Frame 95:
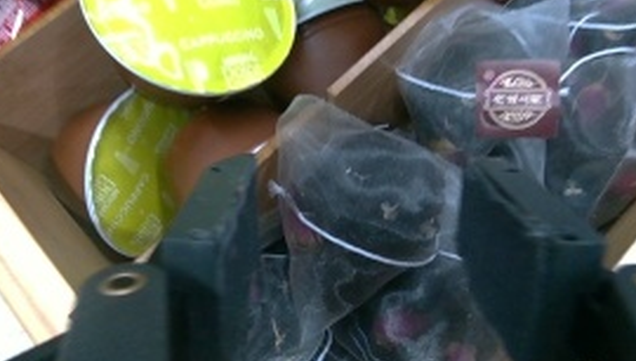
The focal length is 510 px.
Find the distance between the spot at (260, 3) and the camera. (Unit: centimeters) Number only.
13.2
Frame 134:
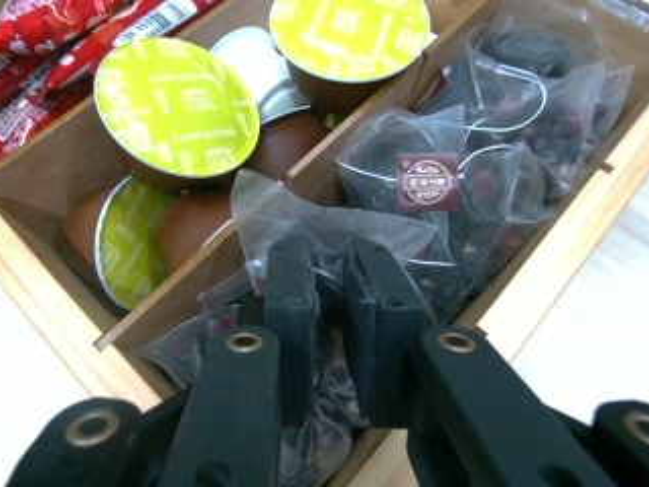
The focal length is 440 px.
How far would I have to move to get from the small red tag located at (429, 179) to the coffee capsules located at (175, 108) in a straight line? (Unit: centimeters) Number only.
8.7
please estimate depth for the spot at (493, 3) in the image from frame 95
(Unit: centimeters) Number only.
14.2
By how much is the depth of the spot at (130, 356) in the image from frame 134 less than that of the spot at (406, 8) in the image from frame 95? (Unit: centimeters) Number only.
2.5
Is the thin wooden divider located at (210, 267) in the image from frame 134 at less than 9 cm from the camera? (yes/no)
No.
